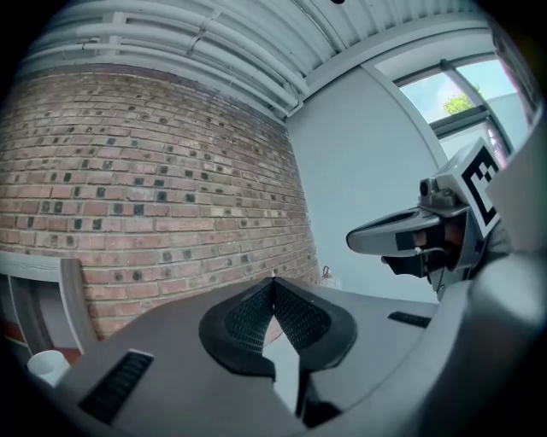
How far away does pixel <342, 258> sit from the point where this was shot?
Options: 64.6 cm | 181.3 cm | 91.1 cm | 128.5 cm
91.1 cm
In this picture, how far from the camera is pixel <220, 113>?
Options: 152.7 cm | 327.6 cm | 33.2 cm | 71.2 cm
71.2 cm
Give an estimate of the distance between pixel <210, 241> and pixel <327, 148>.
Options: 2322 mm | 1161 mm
1161 mm
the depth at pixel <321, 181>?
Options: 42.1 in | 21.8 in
42.1 in
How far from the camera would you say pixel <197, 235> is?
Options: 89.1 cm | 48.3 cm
48.3 cm
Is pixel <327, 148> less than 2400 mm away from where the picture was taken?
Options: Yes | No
Yes
